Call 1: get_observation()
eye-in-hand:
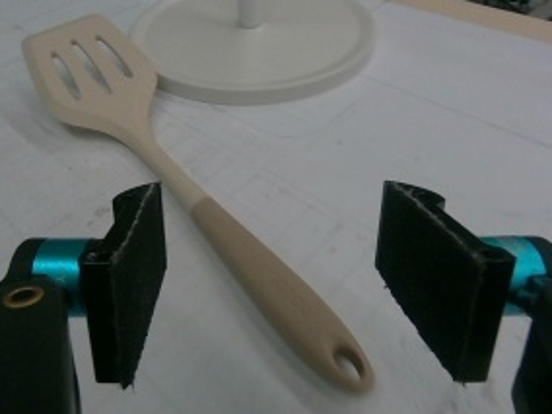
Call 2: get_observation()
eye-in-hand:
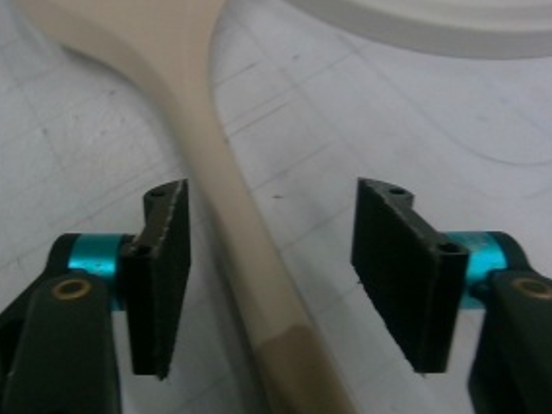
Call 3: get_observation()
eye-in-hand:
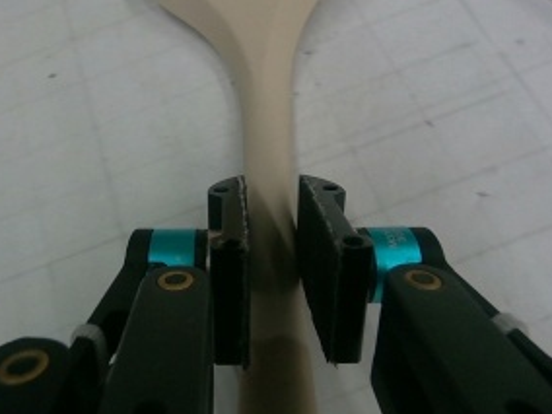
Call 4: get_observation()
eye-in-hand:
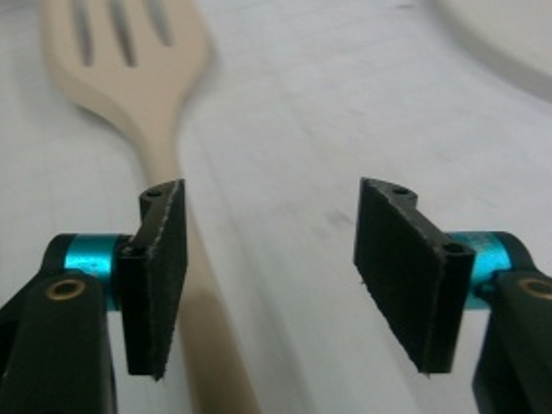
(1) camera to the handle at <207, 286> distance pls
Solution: In this image, the depth of the handle at <207, 286> is roughly 148 millimetres.
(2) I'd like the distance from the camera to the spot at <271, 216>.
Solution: The spot at <271, 216> lies at roughly 165 millimetres from the camera.
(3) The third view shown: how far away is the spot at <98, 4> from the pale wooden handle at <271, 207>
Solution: A string stretched from the pale wooden handle at <271, 207> to the spot at <98, 4> would measure 110 millimetres.
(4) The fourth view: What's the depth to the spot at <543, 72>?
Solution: The spot at <543, 72> is at a depth of 194 millimetres.
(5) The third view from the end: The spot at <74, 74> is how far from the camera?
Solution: Relative to the camera, the spot at <74, 74> sits at a depth of 139 millimetres.
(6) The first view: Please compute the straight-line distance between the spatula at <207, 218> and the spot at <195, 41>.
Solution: Measured in 3D, the distance from the spatula at <207, 218> to the spot at <195, 41> is 192 millimetres.
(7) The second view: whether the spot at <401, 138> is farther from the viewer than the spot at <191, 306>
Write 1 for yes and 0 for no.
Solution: 1
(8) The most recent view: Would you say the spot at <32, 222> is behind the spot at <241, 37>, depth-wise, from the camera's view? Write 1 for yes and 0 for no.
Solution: 0
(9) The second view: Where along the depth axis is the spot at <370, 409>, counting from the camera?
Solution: Along the camera's viewing axis, the spot at <370, 409> is 106 millimetres out.
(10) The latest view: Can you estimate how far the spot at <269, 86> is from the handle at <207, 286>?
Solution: The real-world distance between the handle at <207, 286> and the spot at <269, 86> is approximately 103 millimetres.
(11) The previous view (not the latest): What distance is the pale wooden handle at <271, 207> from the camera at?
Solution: The image puts the pale wooden handle at <271, 207> at a depth of 100 millimetres.
